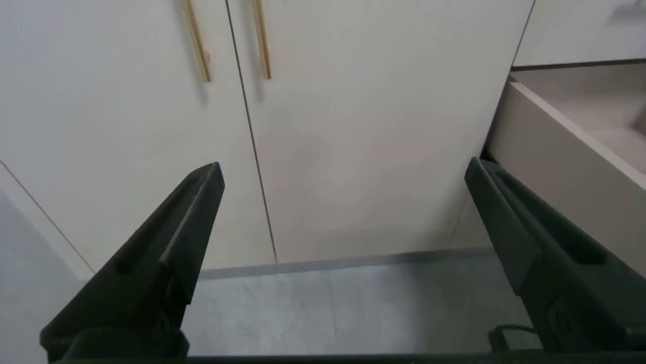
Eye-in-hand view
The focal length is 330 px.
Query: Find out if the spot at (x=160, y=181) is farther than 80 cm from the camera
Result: No
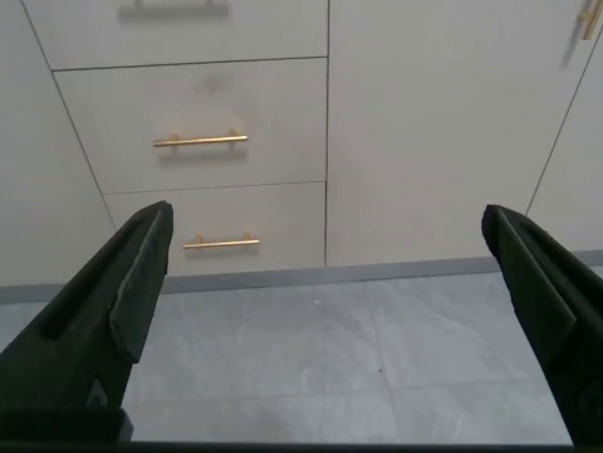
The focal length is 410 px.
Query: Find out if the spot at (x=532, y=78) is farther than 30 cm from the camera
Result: Yes
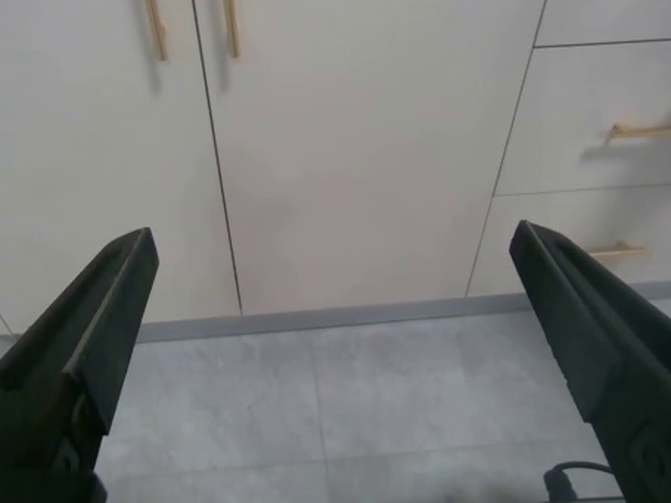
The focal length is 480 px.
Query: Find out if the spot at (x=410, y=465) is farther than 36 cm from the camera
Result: Yes
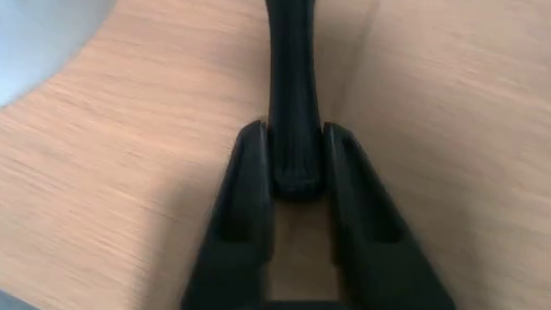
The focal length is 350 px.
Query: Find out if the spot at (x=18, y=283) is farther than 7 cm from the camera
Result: Yes
